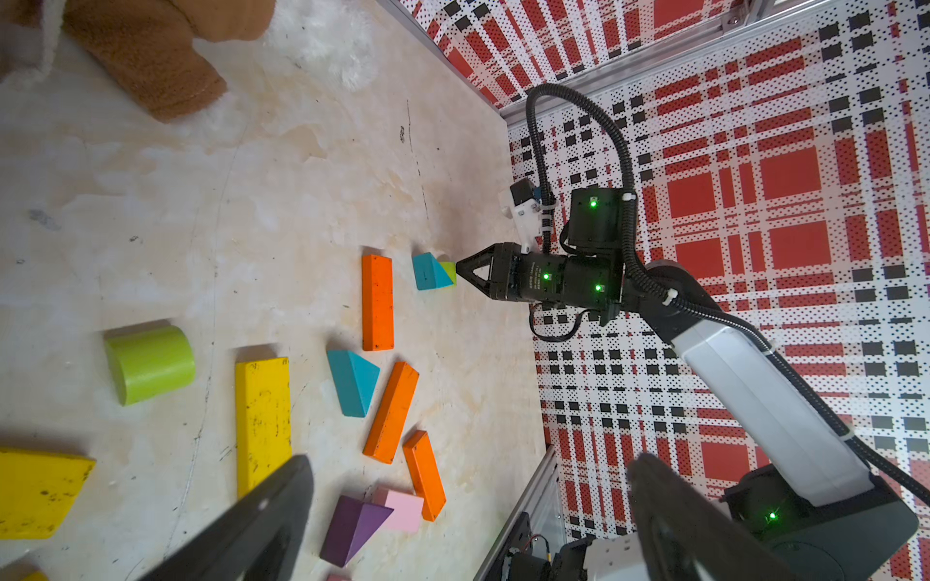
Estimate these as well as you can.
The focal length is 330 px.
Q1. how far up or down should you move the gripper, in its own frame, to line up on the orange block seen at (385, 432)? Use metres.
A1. It's 0.169 meters down.

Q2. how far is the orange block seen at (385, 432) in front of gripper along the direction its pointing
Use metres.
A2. Still 0.157 meters.

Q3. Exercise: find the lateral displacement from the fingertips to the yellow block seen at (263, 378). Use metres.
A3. Maybe 0.140 meters left.

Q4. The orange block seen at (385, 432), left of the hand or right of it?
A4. Going by the photo, left.

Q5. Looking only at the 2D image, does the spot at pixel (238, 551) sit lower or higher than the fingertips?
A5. In the 2D image, the spot at pixel (238, 551) appears lower than the fingertips.

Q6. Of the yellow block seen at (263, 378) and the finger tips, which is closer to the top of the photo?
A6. The yellow block seen at (263, 378) is closer to the top edge than the finger tips.

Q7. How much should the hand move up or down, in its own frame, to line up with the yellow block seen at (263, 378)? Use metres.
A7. You'd move 0.063 meters down.

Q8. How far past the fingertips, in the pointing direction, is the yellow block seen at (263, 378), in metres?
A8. Still 0.109 meters.

